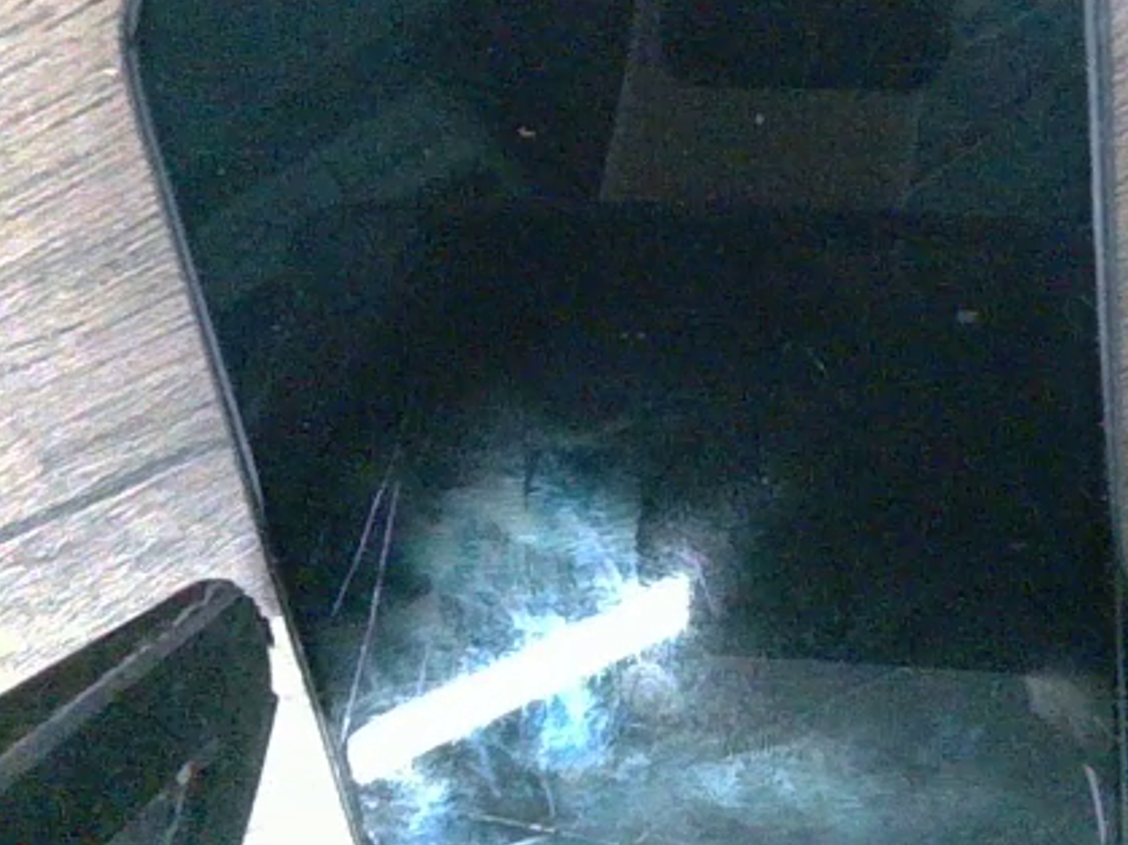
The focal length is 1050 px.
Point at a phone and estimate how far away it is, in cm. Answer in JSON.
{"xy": [639, 178], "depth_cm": 8.2}
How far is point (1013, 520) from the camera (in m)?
0.086
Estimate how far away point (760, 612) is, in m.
0.091
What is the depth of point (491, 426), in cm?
8.8
